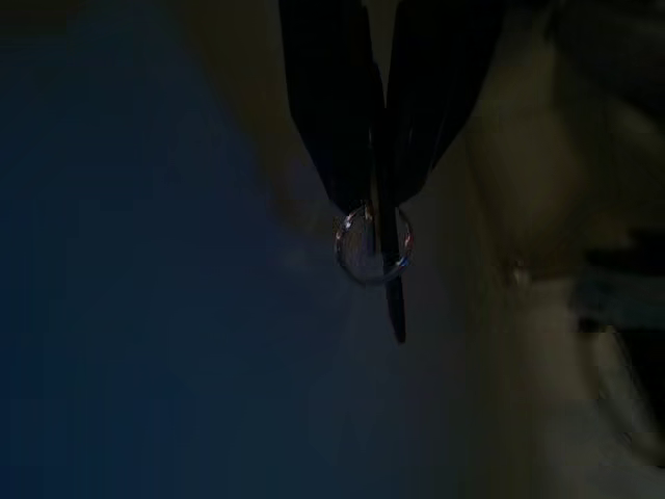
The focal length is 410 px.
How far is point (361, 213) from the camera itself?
96 mm
